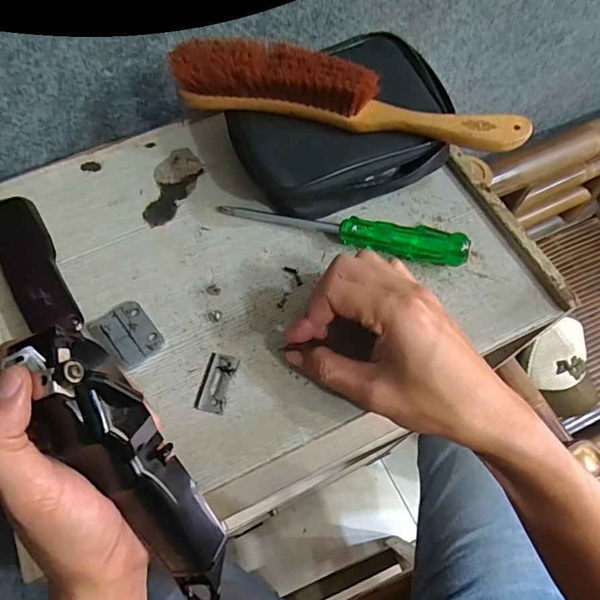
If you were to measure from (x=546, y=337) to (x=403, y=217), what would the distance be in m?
0.583

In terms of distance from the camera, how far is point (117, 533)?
9.34 inches

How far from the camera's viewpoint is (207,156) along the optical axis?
1.337ft

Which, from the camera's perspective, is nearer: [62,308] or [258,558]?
[62,308]

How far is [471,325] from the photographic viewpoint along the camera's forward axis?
337 mm

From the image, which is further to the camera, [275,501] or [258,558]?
[258,558]

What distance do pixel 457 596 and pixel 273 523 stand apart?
2.077ft

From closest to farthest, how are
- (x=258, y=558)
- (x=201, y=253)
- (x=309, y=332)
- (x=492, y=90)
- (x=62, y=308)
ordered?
(x=309, y=332), (x=62, y=308), (x=201, y=253), (x=492, y=90), (x=258, y=558)

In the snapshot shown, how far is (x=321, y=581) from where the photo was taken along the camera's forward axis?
3.081ft

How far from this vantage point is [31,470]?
0.209m

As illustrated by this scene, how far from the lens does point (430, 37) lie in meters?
0.526

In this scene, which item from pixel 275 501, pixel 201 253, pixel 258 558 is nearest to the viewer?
pixel 201 253

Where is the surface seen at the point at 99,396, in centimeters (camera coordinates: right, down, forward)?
(-9.8, 4.7, 22.8)

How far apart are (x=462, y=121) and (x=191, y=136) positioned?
22.9 centimetres

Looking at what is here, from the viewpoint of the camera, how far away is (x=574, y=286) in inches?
40.11

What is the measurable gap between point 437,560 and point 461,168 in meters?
0.474

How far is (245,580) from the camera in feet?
1.999

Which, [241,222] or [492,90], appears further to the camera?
[492,90]

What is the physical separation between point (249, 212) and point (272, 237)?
0.030m

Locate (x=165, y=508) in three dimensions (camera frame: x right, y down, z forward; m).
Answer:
(-0.071, 0.110, 0.246)

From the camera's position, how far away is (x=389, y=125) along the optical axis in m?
0.346

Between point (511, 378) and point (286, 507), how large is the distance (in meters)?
0.616

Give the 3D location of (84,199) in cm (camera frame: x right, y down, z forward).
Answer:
(-17.9, -8.3, 38.7)
